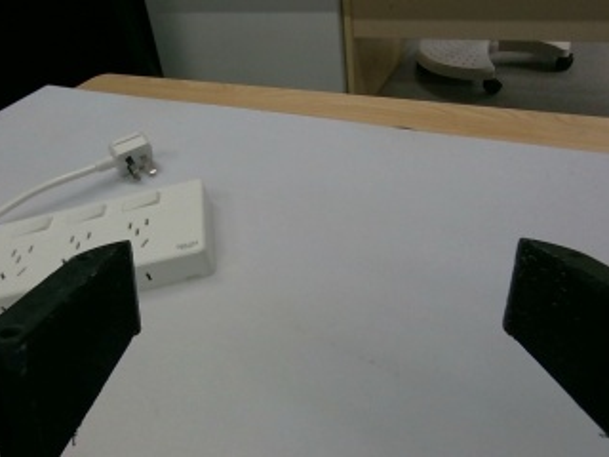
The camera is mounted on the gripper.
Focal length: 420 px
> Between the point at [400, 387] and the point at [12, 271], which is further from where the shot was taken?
the point at [12, 271]
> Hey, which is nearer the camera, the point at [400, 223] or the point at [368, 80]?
the point at [400, 223]
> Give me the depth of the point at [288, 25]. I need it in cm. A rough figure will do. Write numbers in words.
one hundred forty-five centimetres
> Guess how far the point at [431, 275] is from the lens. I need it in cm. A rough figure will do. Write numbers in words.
twenty-six centimetres
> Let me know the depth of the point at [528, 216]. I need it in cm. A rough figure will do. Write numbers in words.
twenty-nine centimetres
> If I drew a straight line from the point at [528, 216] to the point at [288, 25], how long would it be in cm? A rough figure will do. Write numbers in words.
one hundred thirty-seven centimetres
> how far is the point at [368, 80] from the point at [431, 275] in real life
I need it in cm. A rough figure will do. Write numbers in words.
one hundred forty-nine centimetres
